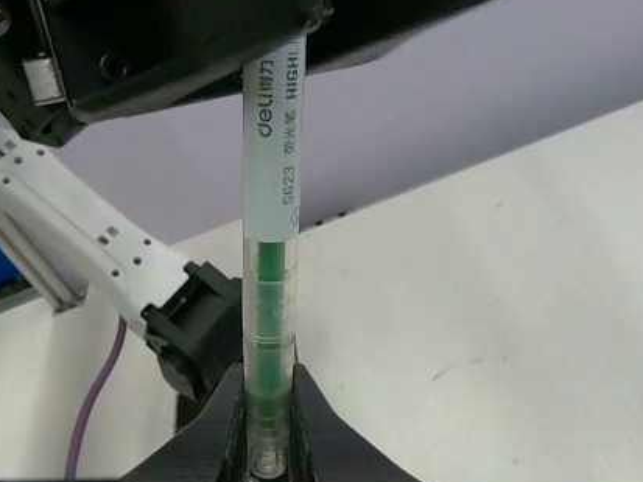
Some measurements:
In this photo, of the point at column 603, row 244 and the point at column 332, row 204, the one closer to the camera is the point at column 603, row 244.
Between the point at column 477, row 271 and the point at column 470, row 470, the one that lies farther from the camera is the point at column 477, row 271.
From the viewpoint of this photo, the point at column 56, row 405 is 627 mm away.
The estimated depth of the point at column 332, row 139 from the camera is 714 mm.
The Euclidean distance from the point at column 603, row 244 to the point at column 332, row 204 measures 321 mm.
